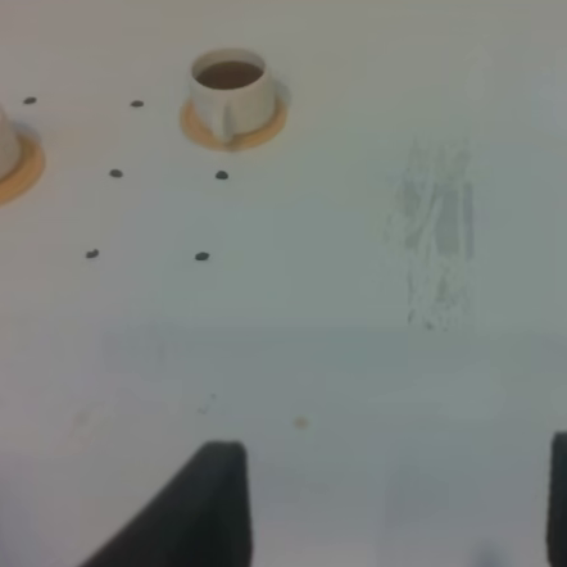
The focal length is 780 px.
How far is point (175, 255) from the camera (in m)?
0.470
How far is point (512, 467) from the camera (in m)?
0.377
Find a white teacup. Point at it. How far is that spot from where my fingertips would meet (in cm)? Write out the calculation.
Where the fingertips would meet: at (385, 466), depth ≈ 12.0 cm
White teacup: at (231, 78), depth ≈ 54.3 cm
Forward = object depth - fingertip depth = 54.3 - 12.0 = 42.3 cm
Right of the fingertips ≈ -9.8 cm
Down from the fingertips ≈ -16.4 cm
Total distance = √(forward² + right² + down²) = √(42.3² + (-9.8)² + (-16.4)²) = 46.4 cm
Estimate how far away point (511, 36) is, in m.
0.622
